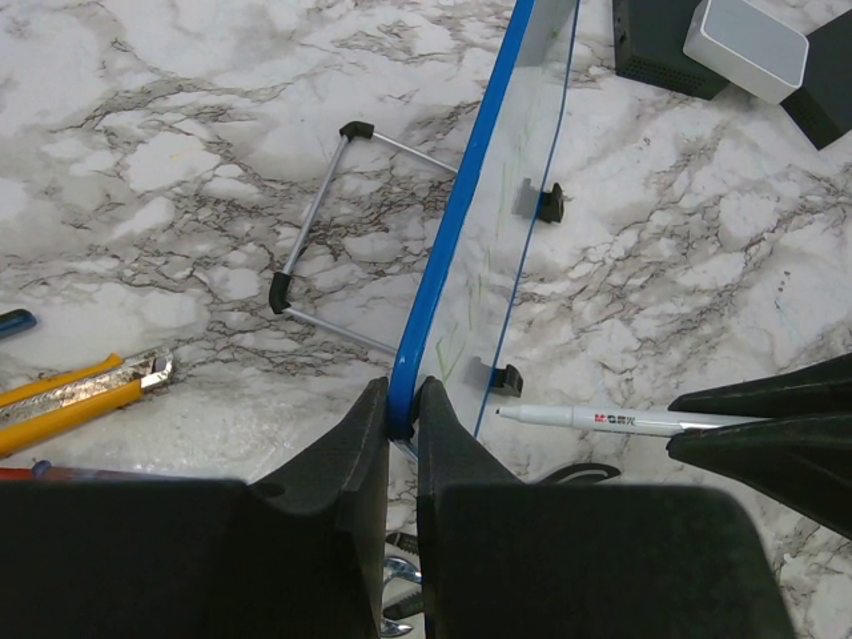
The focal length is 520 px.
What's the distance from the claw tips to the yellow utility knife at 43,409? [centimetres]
Roughly 24.1 centimetres.
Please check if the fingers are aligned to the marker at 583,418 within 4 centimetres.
No.
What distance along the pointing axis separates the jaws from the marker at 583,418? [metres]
Roughly 0.022 metres.
